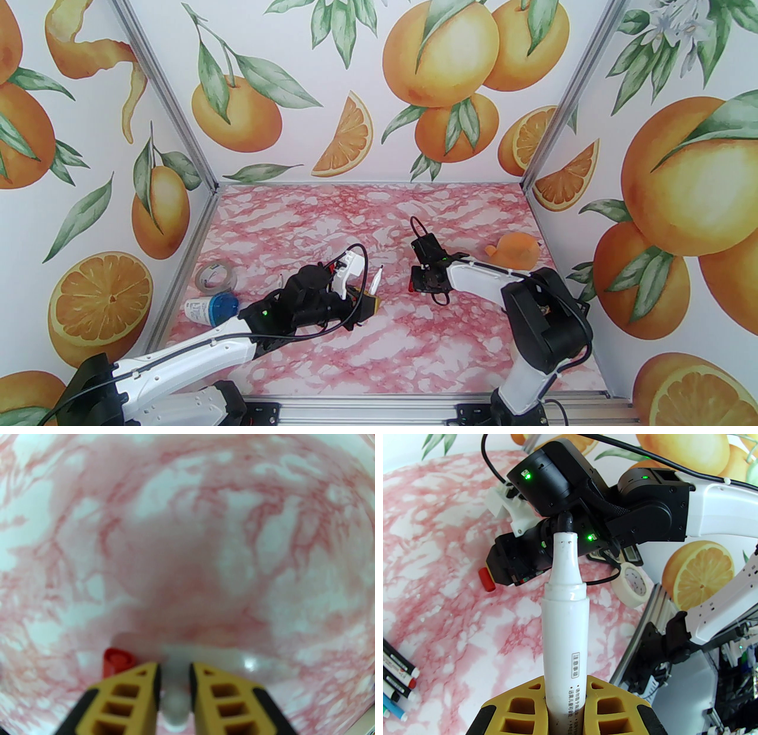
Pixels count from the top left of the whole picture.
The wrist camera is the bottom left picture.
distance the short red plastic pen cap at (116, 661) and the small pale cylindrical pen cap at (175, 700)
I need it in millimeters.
42 mm
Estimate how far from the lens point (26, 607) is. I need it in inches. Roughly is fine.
4 in
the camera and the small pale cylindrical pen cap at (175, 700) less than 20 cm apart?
yes
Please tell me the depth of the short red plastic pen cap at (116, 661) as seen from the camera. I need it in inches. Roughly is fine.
3 in
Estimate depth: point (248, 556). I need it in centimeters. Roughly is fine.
9 cm
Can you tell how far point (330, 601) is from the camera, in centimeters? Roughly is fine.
8 cm
